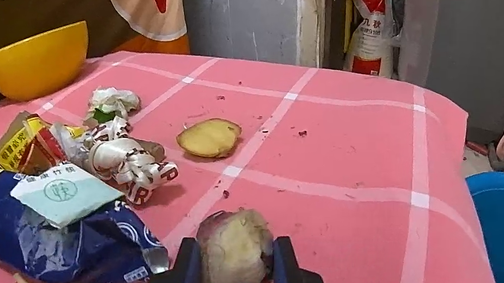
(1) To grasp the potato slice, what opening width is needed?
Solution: 40 millimeters.
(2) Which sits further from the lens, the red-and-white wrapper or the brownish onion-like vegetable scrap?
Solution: The red-and-white wrapper.
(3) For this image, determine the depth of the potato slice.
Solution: 190 millimeters.
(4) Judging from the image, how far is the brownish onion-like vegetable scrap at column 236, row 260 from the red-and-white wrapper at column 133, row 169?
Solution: 75 millimeters.
